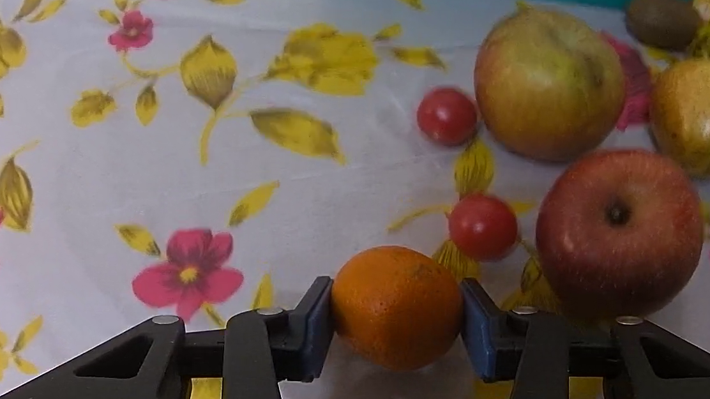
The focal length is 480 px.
If a vertical crop line were drawn between the red apple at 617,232 and the orange at 398,304, which side, right or left, should you keep to retain the orange at 398,304?
Left
Sorting the red apple and the orange at 398,304 by pixel x in descending order, which comes first, the orange at 398,304 or the red apple?
The red apple
A graduated filter darkens the photo progressively toward its bottom edge. Which of the orange at 398,304 or the red apple gets darkened more?
The orange
